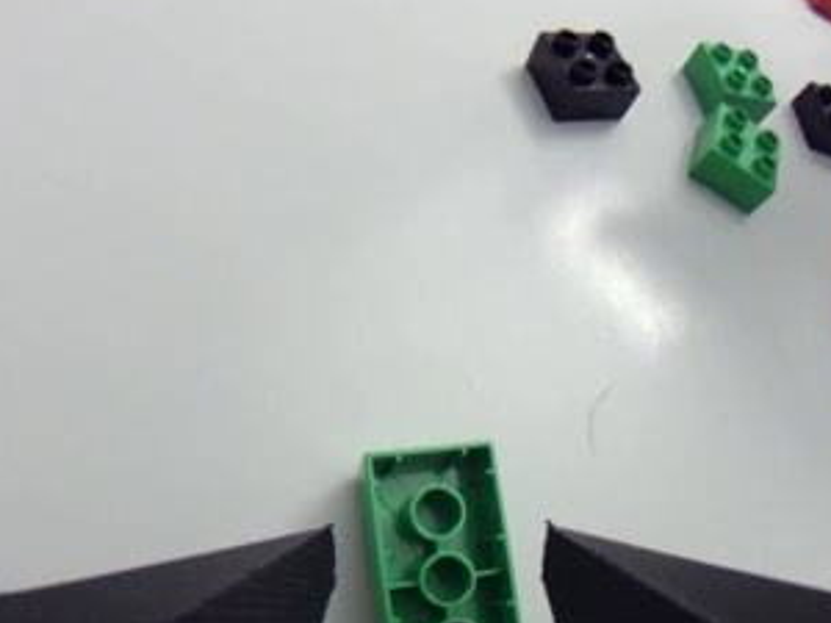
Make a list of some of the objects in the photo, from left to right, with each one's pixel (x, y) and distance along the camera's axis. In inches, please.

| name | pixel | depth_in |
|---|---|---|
| black toy brick | [577, 76] | 8.0 |
| green toy brick | [716, 73] | 8.9 |
| green toy brick | [735, 159] | 8.2 |

